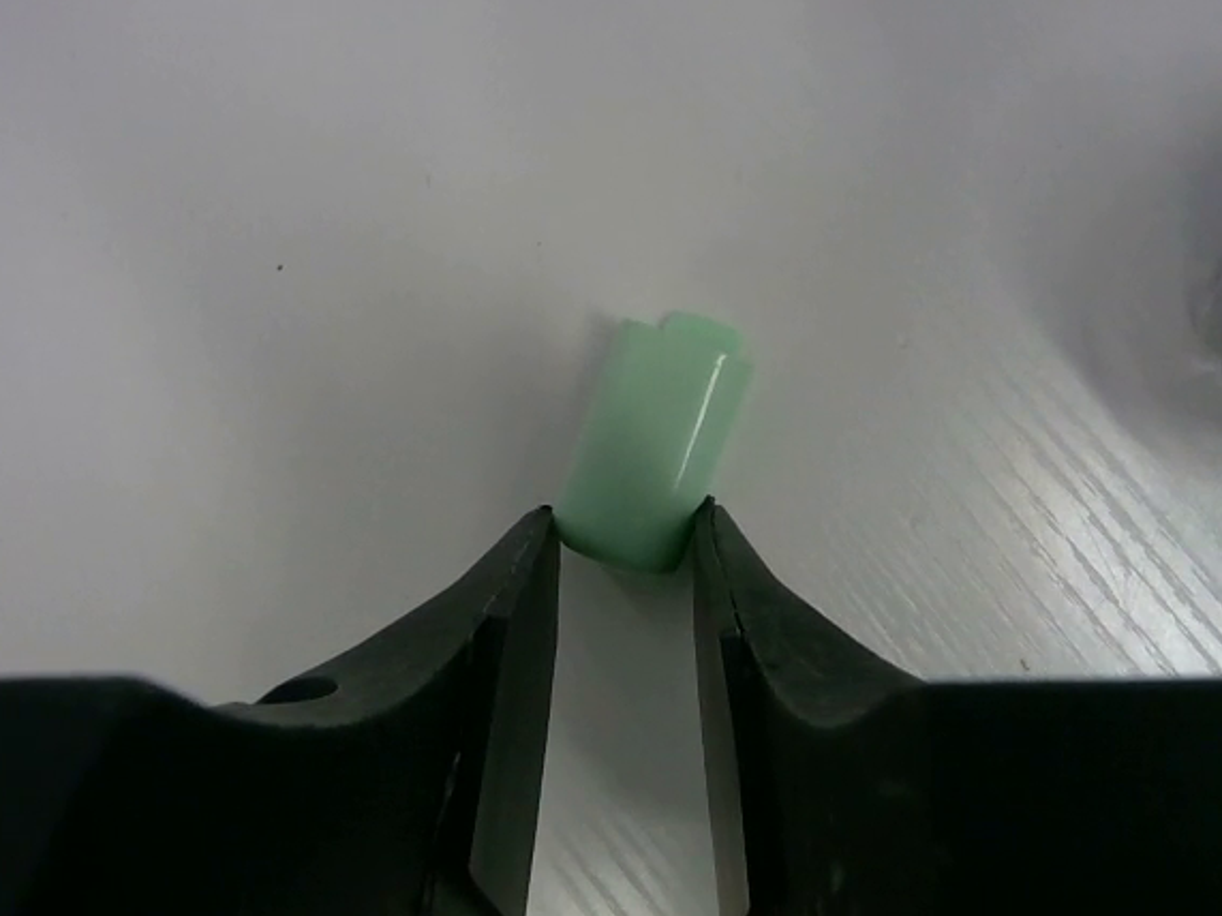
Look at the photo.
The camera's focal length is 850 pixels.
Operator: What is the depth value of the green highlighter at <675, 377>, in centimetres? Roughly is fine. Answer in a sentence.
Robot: From the lens, the green highlighter at <675, 377> is about 14 centimetres away.
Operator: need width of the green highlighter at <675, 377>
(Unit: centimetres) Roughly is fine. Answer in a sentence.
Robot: The physical width of the green highlighter at <675, 377> comes out to 2 centimetres.
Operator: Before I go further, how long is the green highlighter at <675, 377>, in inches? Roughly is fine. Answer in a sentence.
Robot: The real-world length of the green highlighter at <675, 377> comes to approximately 2 inches.
